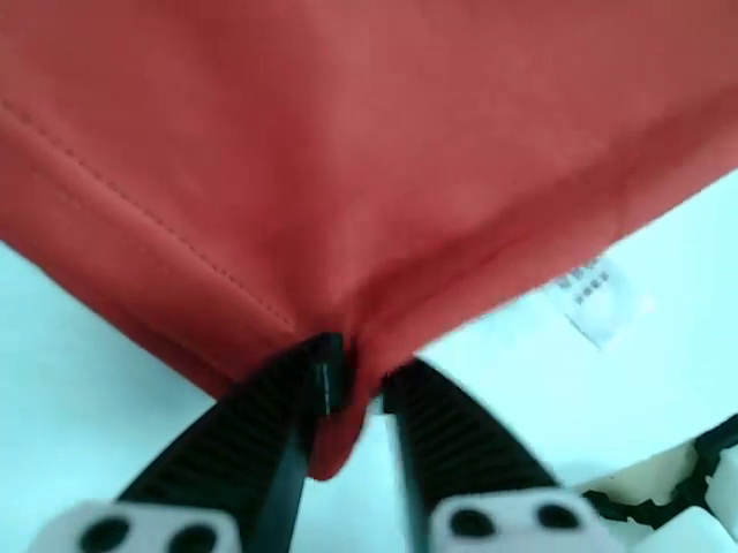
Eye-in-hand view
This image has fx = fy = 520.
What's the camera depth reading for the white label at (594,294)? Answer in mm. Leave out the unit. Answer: 136
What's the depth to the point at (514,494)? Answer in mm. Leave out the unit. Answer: 80
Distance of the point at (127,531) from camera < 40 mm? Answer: Nope
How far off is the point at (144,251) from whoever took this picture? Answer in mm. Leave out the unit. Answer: 115
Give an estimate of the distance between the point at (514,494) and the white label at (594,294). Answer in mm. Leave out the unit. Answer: 72
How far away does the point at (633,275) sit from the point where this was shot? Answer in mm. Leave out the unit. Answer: 134
